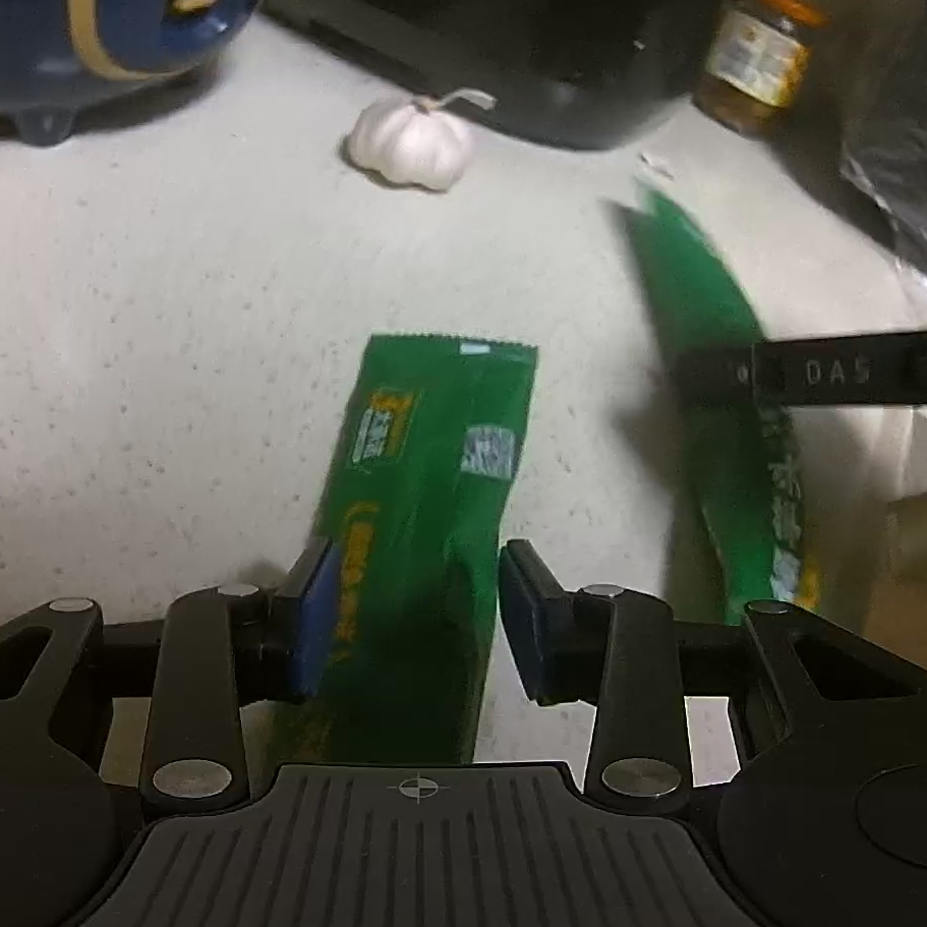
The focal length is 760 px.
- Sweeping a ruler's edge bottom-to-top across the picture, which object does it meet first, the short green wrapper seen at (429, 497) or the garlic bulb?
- The short green wrapper
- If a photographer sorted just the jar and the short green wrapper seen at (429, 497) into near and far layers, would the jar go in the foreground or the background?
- The background
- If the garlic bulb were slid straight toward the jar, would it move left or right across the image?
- Right
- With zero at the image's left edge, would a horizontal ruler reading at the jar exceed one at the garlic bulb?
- Yes
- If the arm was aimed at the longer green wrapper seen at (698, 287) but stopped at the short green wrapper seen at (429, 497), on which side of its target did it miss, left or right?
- Left
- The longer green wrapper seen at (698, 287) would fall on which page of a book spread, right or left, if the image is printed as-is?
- Right
